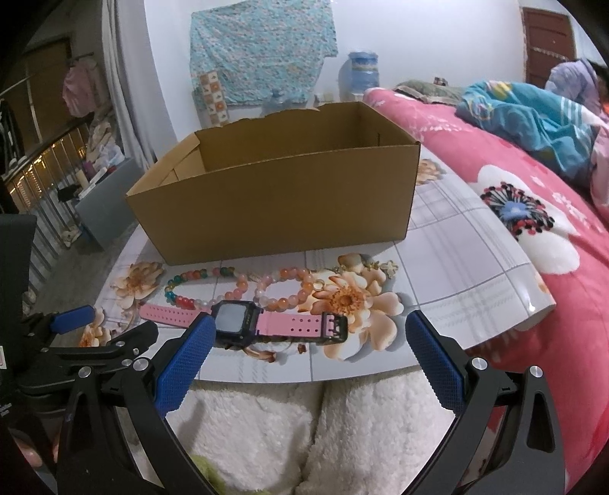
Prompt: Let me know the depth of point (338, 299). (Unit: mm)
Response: Roughly 208 millimeters from the viewpoint.

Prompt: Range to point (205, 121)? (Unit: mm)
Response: Looks like 1785 millimeters.

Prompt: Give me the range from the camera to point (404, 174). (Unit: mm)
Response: The depth is 189 millimeters.

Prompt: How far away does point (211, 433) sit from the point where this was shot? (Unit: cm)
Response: It's 13.6 centimeters away.

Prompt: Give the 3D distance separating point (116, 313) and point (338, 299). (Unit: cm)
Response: It comes to 28.9 centimeters.

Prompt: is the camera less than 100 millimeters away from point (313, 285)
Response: Nope.

